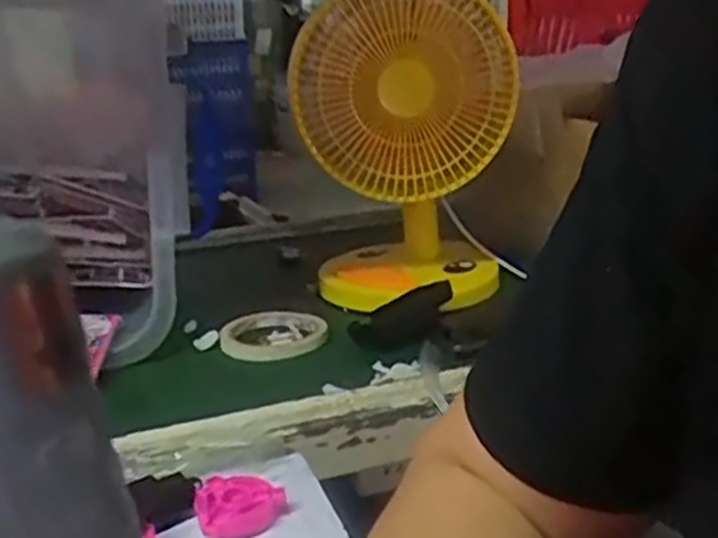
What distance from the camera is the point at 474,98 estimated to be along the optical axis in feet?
2.686

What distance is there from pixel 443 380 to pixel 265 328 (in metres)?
0.225

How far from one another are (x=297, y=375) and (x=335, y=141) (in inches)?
8.75

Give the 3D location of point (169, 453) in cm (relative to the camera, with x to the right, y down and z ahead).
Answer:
(-12.9, 12.6, 58.5)

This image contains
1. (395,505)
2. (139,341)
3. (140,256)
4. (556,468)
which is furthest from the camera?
(140,256)

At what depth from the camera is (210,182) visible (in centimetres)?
79.3

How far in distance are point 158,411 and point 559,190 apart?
474 millimetres

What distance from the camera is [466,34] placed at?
799 mm

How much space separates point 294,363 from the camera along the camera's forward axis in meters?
0.783

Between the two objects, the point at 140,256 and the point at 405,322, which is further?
the point at 140,256

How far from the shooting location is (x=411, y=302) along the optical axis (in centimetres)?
80.7

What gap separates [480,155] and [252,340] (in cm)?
28.5

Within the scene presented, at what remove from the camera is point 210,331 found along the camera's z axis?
31.80 inches

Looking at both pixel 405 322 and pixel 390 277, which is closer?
pixel 405 322

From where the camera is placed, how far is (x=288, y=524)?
521 mm

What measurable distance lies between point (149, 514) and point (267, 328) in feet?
1.033

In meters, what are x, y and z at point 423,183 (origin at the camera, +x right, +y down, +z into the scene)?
(0.063, -0.084, 0.829)

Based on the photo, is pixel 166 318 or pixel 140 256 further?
pixel 140 256

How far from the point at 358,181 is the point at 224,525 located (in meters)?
0.396

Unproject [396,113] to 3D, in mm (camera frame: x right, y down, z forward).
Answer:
(36, -149, 814)

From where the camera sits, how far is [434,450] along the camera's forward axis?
353 mm

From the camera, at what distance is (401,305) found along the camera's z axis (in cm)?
80.6

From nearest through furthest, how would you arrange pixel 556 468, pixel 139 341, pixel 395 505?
pixel 556 468 < pixel 395 505 < pixel 139 341
